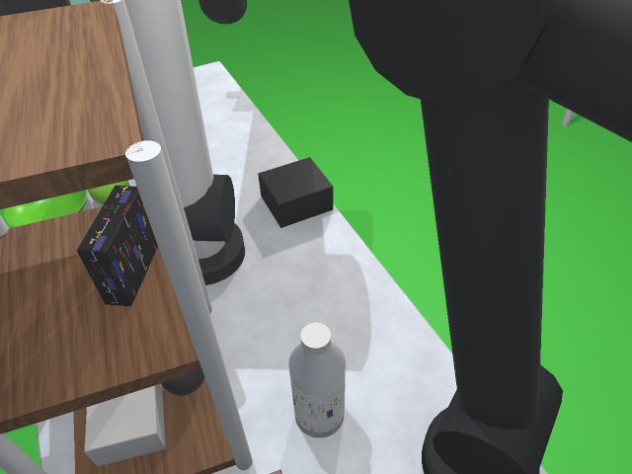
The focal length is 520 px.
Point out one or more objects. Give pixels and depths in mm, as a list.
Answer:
- bottle (318,382): 527 mm
- box (296,192): 846 mm

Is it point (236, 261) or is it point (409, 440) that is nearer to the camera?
point (409, 440)

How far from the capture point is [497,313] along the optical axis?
1.198 feet

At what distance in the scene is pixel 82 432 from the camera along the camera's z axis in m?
0.61

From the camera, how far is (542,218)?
0.34 meters

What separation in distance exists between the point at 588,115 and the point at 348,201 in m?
1.66

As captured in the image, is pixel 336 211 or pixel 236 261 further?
pixel 336 211

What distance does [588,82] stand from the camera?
232 millimetres

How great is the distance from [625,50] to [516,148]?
0.08m

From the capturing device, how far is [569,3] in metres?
0.22

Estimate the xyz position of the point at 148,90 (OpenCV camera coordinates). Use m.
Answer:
(-0.160, -0.140, 0.495)

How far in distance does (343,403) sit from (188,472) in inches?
7.40

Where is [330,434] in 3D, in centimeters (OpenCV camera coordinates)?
(1.7, 23.5, 61.6)

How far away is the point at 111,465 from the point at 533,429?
0.45m

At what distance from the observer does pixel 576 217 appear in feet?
5.95

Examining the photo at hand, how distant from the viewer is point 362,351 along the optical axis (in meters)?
0.70

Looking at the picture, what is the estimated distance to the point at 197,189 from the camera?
0.69 m

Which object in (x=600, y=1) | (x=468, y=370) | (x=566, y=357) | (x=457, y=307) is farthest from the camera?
(x=566, y=357)
